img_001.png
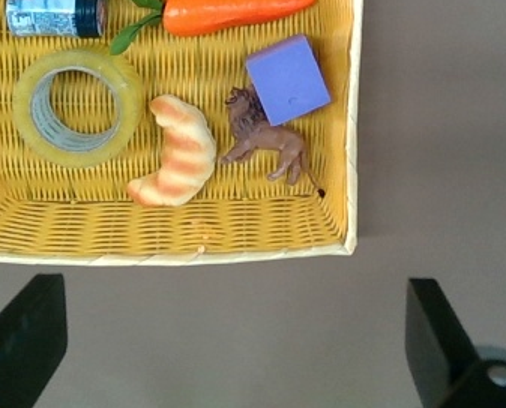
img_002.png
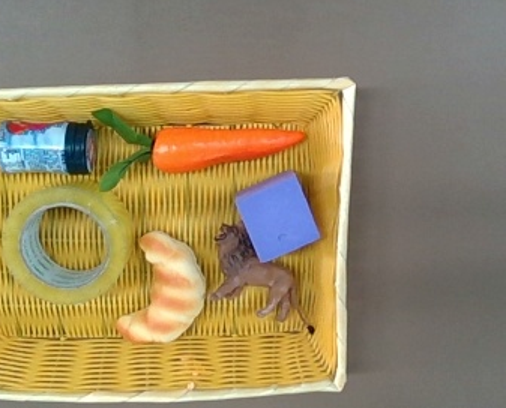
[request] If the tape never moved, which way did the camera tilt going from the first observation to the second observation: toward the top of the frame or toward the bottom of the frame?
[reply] Toward the top of the frame.
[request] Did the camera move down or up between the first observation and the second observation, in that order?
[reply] Up.
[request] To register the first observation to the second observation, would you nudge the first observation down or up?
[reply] Down.
